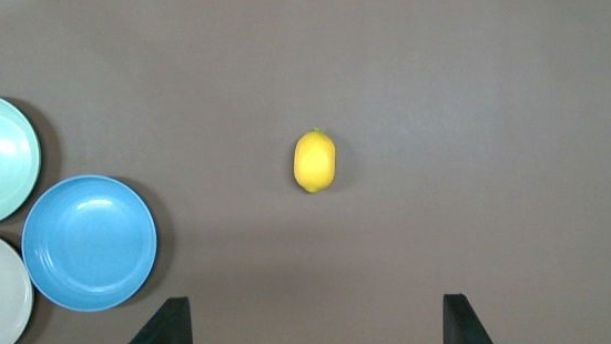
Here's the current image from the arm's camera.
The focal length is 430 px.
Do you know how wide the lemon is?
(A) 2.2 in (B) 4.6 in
(A) 2.2 in

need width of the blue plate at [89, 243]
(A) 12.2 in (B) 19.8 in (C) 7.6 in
(C) 7.6 in

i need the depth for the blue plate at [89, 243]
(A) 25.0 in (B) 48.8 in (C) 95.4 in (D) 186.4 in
(A) 25.0 in

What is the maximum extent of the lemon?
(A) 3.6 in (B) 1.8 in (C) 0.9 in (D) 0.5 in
(A) 3.6 in

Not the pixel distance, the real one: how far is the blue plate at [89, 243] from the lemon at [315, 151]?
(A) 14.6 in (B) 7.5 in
(A) 14.6 in

